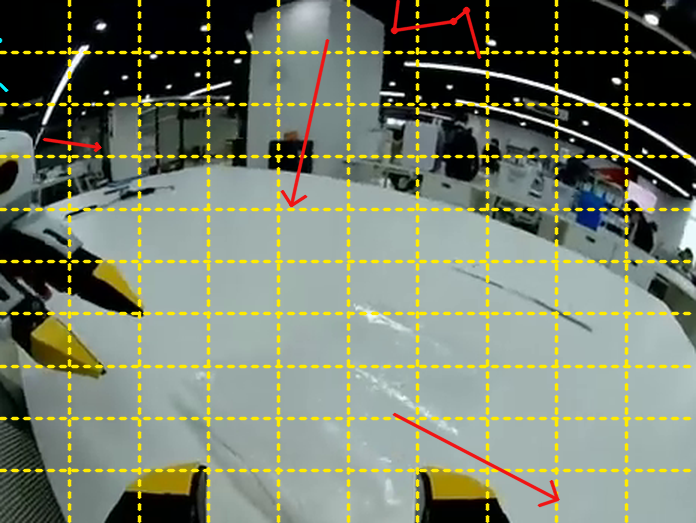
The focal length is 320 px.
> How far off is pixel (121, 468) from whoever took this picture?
It's 129 millimetres away.
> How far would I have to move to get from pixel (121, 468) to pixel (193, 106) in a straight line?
They're about 5684 millimetres apart.
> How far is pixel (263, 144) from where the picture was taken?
The camera is 2571 millimetres from pixel (263, 144).
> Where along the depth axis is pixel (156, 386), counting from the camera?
Roughly 203 millimetres.
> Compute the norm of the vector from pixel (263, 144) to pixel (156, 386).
Around 2688 millimetres, point to point.
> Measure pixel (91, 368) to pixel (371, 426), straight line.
About 188 millimetres.
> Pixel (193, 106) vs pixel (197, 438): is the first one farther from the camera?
Yes
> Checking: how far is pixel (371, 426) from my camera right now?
Approximately 204 millimetres.
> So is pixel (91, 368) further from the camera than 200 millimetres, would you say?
No
